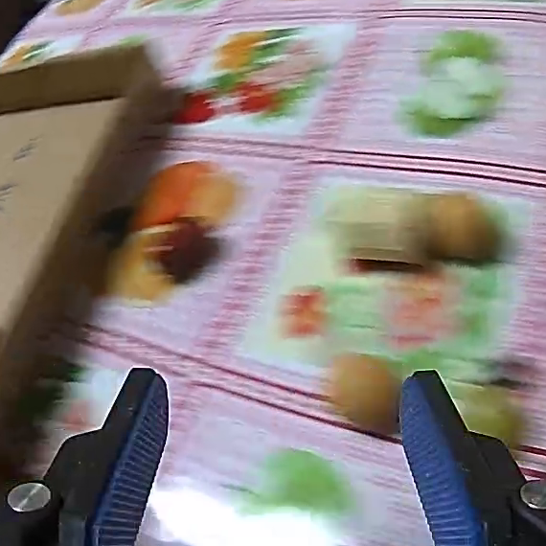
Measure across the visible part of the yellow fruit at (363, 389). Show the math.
Physical size ≈ 2.4 cm
Edge pixels: (357, 427), (370, 355)
Size in the image = sqrt((370 - 357)^2 + (427 - 355)^2) = 73 px
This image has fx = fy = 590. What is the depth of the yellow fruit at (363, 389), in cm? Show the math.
Distance from the camera = focal length * physical size / size in the image = 590 * 2.4 / 73 = 19.4 cm
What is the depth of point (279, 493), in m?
0.187
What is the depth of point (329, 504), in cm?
18.0
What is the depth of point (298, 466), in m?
0.192
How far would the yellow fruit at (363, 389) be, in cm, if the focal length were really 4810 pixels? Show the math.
Distance from the camera = focal length * physical size / size in the image = 4810 * 2.4 / 73 = 158.1 cm
